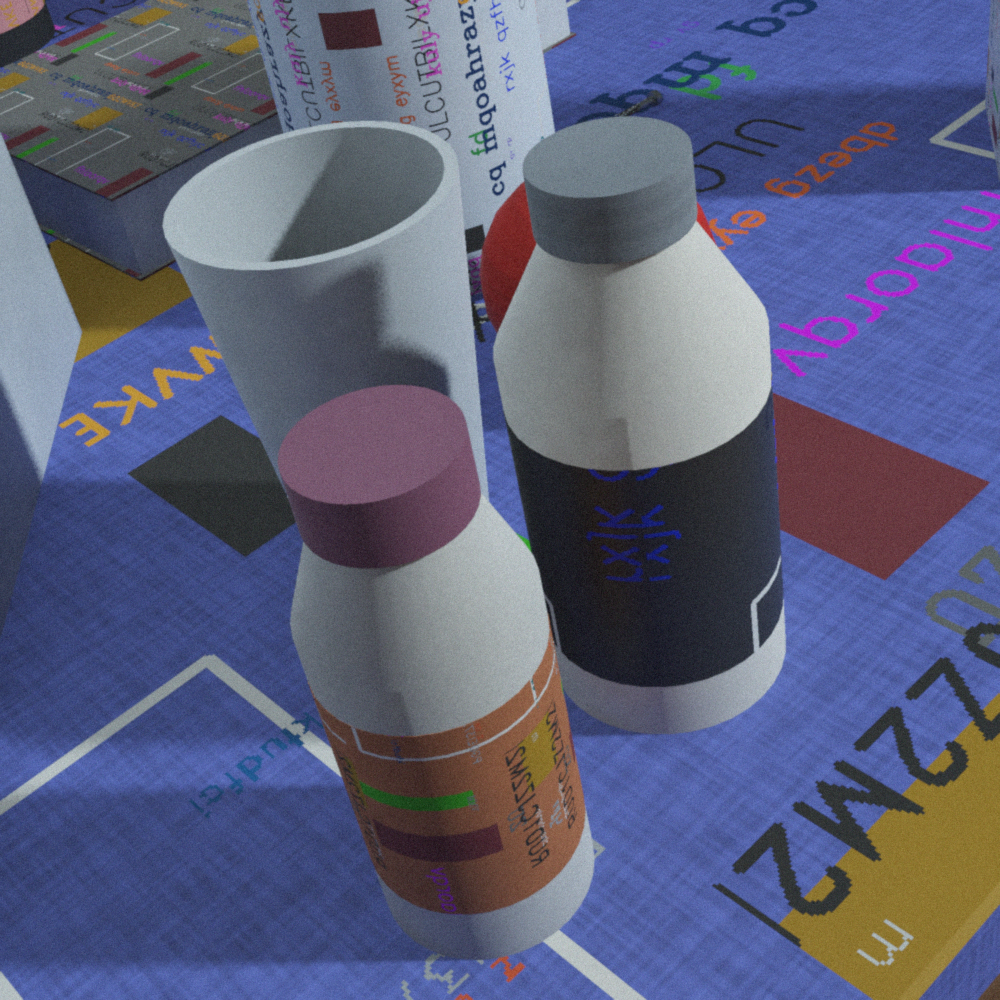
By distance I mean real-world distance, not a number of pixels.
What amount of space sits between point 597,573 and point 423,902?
0.233 feet

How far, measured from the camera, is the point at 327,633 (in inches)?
9.16

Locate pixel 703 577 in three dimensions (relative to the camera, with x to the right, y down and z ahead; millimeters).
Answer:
(40, 15, 286)

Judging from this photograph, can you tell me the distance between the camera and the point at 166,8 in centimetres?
62.7

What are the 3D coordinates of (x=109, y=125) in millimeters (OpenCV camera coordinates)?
(-145, -139, 538)

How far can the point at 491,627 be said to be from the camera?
0.232 meters

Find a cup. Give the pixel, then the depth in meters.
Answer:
(337, 297), 0.295 meters

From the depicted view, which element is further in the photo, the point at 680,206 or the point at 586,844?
the point at 586,844

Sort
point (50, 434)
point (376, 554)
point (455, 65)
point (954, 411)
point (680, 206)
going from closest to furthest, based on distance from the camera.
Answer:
point (376, 554), point (680, 206), point (954, 411), point (455, 65), point (50, 434)

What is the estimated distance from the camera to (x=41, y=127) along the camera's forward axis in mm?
547

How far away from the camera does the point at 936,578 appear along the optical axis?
1.102 ft

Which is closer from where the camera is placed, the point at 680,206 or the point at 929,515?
the point at 680,206

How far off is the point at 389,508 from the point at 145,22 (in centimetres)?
47.0

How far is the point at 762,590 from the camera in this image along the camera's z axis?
30.0cm

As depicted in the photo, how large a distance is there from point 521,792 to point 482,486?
0.390 feet

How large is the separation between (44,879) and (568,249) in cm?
17.5

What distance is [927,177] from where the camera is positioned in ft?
1.563

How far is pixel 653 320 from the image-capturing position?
0.841ft
